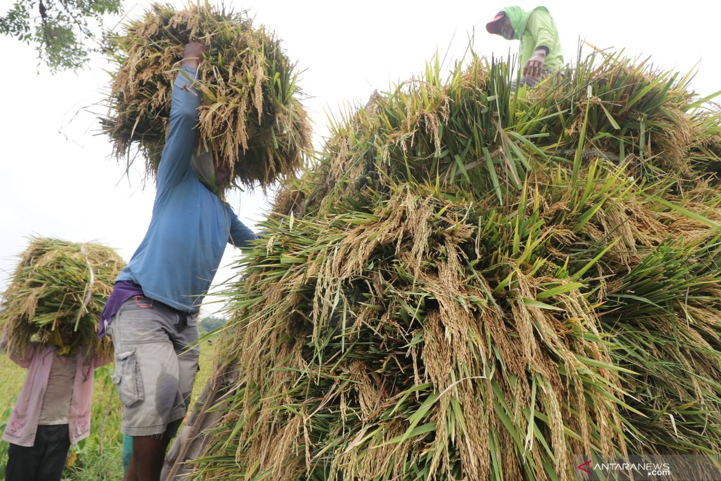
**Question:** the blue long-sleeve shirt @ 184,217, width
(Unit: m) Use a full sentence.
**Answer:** Width-wise, the blue long-sleeve shirt @ 184,217 comes in at 0.43 meters.

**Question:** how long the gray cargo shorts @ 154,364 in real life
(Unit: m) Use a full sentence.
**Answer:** The overall length of the gray cargo shorts @ 154,364 works out to 0.52 meters.

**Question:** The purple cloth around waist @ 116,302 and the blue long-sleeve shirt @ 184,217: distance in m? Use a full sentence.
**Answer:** The blue long-sleeve shirt @ 184,217 lies at a distance from the purple cloth around waist @ 116,302 of about 0.42 meters.

